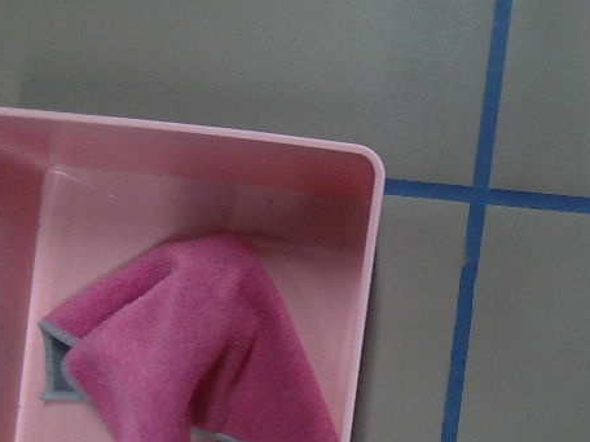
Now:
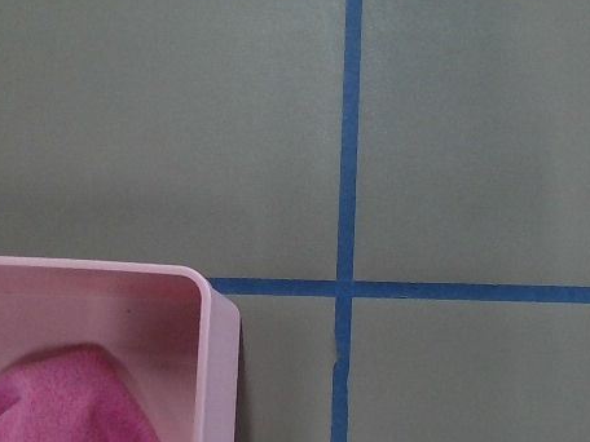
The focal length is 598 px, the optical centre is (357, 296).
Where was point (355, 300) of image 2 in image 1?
[489, 207]
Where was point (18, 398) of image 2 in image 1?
[172, 270]
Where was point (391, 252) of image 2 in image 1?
[530, 163]
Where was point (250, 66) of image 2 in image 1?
out of view
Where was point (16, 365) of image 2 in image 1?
[163, 244]
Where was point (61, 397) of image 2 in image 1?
[212, 273]
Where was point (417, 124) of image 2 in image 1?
[568, 35]
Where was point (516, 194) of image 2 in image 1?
out of view
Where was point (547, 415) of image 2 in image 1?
out of view
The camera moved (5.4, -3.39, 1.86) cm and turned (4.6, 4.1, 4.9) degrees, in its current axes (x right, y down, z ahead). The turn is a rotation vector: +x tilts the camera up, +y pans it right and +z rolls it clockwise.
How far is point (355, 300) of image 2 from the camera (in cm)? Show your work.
Same point in image 1: (489, 207)
Lens distortion: small
Without the rotation = (489, 207) rotated by (-4.6, -4.1, -4.9) degrees = (438, 247)
Disparity in x = 438 − 355 = 83 px
Pixels from centre = 438 − 357 = 81 px
Depth = (focal length × move right − pixels from centre × move ahead) / disparity = (598 × 5.4 − 81 × 1.86) / 83 = (3229.2 − 150.66) / 83 = 3078.54 / 83 = 37.1 cm
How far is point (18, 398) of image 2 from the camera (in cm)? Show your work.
Same point in image 1: (172, 270)
Lens distortion: small
Without the rotation = (172, 270) rotated by (-4.6, -4.1, -4.9) degrees = (124, 336)
Disparity in x = 124 − 18 = 106 px
Pixels from centre = 124 − 357 = -233 px
Depth = (focal length × move right − pixels from centre × move ahead) / disparity = (598 × 5.4 − (-233) × 1.86) / 106 = (3229.2 − (-433.38)) / 106 = 3662.58 / 106 = 34.6 cm
